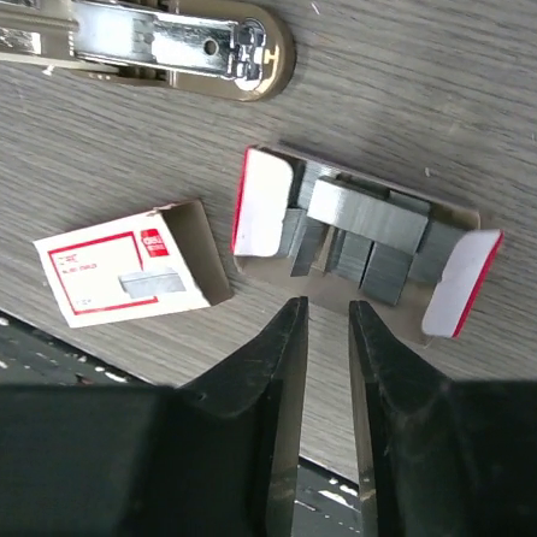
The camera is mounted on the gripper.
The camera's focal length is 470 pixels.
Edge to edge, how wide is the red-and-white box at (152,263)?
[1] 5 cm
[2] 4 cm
2

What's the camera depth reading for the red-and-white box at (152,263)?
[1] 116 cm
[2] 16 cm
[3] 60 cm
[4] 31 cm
2

